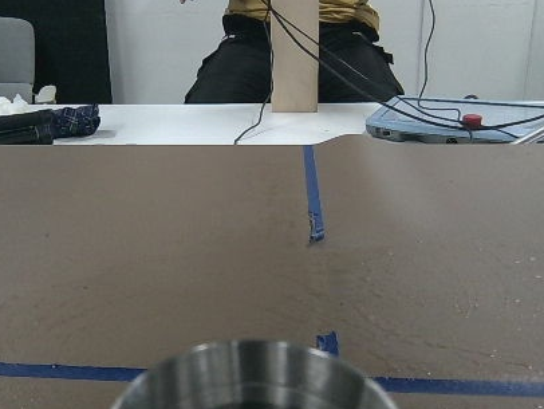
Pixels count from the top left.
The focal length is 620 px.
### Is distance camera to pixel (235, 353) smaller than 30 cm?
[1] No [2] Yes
2

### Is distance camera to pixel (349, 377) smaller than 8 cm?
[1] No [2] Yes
1

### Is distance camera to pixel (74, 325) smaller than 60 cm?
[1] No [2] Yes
2

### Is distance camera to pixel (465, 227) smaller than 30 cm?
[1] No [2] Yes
1

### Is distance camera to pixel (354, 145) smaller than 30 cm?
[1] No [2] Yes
1

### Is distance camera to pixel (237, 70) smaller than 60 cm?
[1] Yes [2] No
2

